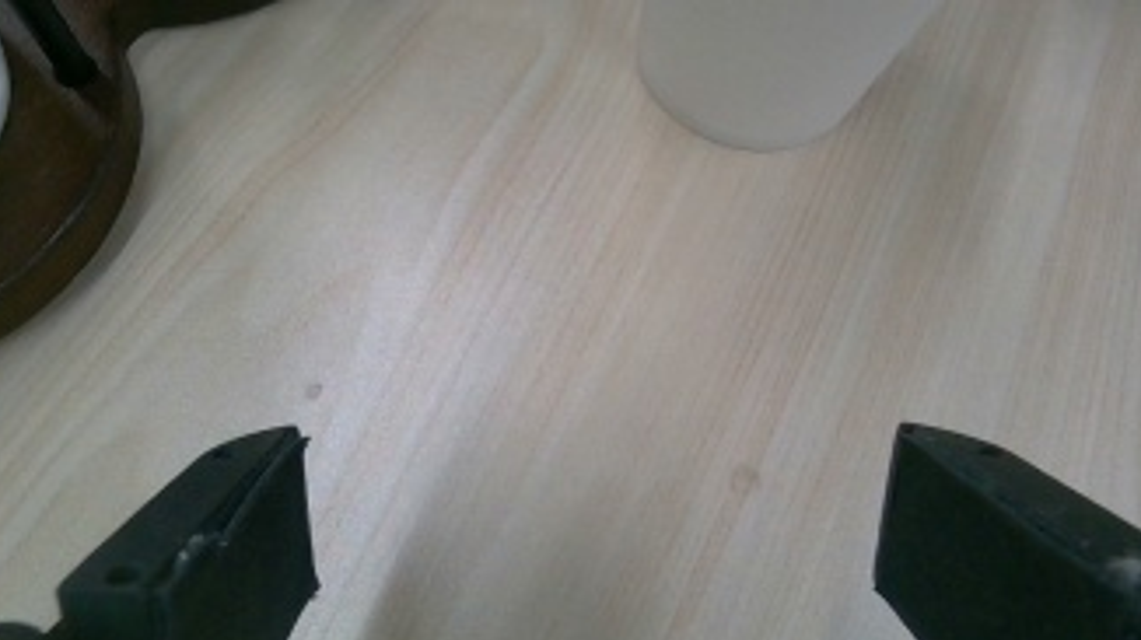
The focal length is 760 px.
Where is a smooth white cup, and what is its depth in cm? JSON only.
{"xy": [761, 68], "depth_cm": 15.0}
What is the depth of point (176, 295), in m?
0.15
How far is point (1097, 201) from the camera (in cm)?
17.4
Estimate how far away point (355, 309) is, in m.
0.15
